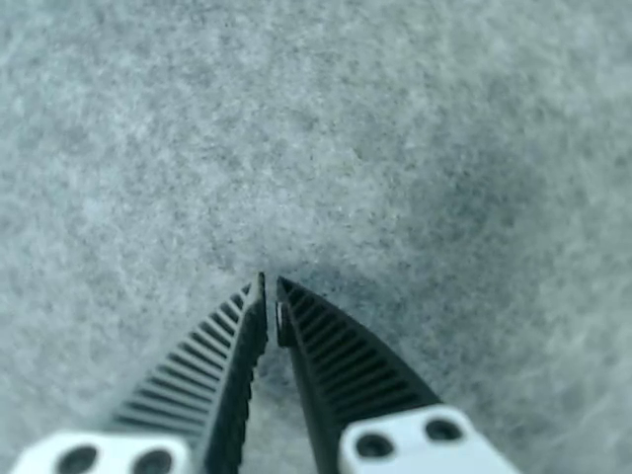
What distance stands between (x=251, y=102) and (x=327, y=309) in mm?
61

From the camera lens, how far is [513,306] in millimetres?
136

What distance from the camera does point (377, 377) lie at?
8.9 centimetres

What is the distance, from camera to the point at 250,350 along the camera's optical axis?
0.345 ft

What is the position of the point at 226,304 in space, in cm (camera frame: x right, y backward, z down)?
(-2.2, -11.1, 1.6)

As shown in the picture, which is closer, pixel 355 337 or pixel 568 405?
pixel 355 337

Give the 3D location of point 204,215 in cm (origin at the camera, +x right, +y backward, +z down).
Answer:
(-3.1, -12.5, -0.7)

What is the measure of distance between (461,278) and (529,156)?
4.2 centimetres

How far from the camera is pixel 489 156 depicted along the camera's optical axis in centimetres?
13.2

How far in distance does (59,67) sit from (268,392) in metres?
0.11

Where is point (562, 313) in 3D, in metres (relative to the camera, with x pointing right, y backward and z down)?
(0.076, -0.137, 0.022)

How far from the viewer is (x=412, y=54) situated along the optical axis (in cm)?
12.7

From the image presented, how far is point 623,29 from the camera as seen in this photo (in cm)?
13.3

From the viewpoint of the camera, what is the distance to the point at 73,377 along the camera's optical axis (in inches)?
4.93

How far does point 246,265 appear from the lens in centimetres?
12.7

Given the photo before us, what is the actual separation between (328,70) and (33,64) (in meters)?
0.08

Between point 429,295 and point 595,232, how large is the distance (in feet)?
0.18

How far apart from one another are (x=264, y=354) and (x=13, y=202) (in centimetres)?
8.0

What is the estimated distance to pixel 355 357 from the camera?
9.5 centimetres
